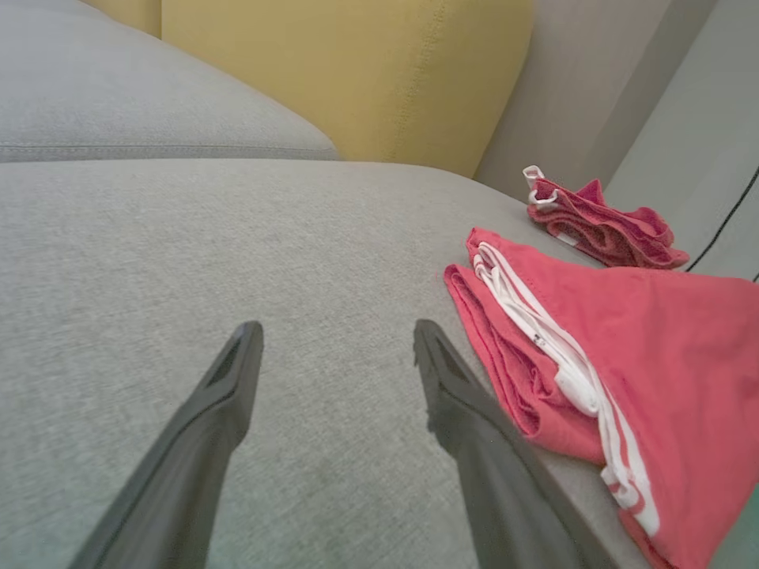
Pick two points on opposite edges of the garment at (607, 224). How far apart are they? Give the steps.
Actual size ≈ 15.8 cm
Opposite edges: (527, 182), (681, 264)
Size in pixels = √((681 − 527)² + (264 − 182)²) = 174 px
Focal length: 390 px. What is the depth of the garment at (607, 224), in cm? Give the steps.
Depth = focal length × actual size / size in pixels = 390 × 15.8 / 174 = 35.4 cm
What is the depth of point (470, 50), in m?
0.625
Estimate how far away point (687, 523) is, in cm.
14.1
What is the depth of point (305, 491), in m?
0.119
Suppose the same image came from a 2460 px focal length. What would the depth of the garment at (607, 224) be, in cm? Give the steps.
Depth = focal length × actual size / size in pixels = 2460 × 15.8 / 174 = 223.4 cm
